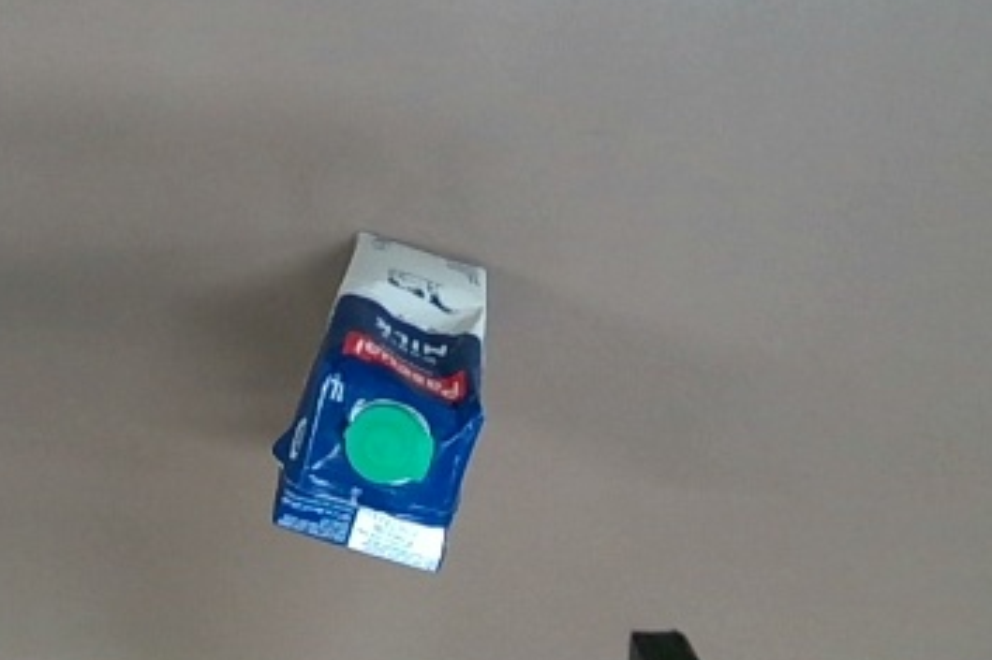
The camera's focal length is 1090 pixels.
Would you mind estimating how wide the milk is (mm)?
72 mm.
Please report the distance between the lens and the milk. Give it in mm.
426 mm.
